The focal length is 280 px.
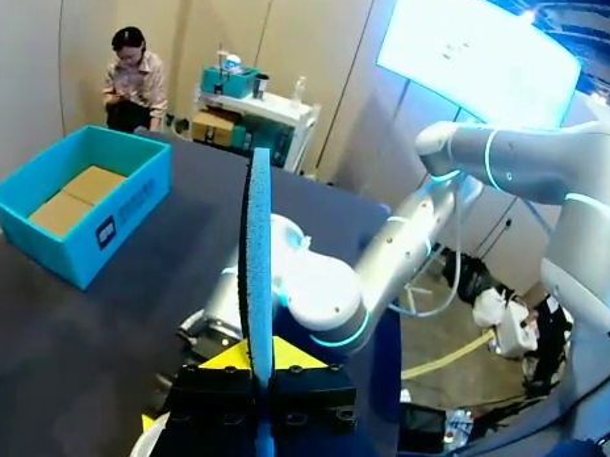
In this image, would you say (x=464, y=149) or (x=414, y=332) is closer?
(x=464, y=149)

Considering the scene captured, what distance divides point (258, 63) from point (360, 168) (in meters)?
1.212

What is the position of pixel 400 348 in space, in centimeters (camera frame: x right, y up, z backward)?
(21.5, -25.8, -54.4)

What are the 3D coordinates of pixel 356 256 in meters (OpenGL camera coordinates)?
(0.139, -0.074, -0.730)

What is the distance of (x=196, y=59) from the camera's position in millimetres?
2070

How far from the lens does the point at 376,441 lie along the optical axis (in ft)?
1.228

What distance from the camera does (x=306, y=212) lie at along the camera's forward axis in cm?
80.6

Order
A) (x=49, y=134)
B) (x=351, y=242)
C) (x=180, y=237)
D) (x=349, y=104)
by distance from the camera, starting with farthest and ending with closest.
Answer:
(x=349, y=104), (x=49, y=134), (x=351, y=242), (x=180, y=237)

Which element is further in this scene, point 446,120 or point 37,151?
point 446,120

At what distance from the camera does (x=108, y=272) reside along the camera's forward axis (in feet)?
1.460

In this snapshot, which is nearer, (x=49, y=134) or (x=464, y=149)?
(x=464, y=149)

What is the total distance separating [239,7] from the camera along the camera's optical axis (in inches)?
67.72

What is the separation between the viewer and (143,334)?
39.1 cm

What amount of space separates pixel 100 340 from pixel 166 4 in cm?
269.8

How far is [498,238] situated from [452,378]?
1.270 meters

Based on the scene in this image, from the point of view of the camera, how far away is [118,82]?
4.290 ft

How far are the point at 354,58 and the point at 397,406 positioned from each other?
206.5 cm

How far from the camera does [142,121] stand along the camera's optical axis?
5.103 feet

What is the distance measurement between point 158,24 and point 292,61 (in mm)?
1287

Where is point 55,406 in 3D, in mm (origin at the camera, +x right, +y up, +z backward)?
(-368, -280, -226)

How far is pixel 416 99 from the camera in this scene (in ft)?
5.618

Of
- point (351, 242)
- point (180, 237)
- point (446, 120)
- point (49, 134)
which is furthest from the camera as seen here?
point (446, 120)

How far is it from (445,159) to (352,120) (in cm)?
171.3
